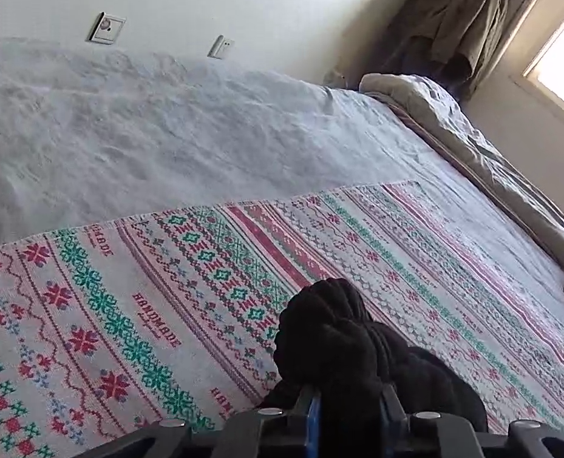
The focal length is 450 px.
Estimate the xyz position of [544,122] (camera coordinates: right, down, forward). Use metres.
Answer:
(1.374, -0.620, 2.099)

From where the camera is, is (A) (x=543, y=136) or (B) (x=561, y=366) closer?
(B) (x=561, y=366)

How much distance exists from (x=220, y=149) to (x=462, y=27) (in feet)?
6.453

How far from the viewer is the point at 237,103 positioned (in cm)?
55.9

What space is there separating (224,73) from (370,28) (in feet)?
5.564

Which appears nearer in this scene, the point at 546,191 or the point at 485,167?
the point at 485,167

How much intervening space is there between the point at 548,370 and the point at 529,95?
2159mm

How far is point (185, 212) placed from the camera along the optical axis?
12.60 inches

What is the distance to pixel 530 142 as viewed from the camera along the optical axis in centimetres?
214.5

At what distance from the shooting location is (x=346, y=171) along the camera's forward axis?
0.579 m

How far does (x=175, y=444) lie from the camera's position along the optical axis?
0.082 metres

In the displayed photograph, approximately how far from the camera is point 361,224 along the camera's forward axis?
1.595ft

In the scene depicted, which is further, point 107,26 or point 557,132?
point 557,132

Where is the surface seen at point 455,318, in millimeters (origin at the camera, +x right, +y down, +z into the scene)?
(175, 90, 431)

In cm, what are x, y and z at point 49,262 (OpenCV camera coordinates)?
(-12.1, 1.3, 21.2)

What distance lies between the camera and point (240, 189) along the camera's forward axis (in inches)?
15.87

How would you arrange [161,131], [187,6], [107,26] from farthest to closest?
[187,6] → [107,26] → [161,131]

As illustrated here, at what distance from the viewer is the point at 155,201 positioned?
12.16 inches

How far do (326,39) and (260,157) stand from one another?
1627 mm

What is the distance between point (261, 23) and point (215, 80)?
1109mm

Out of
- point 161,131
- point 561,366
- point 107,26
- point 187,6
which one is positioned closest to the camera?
point 161,131

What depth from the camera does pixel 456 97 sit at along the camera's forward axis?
220.8 cm

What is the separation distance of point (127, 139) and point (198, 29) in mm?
1173
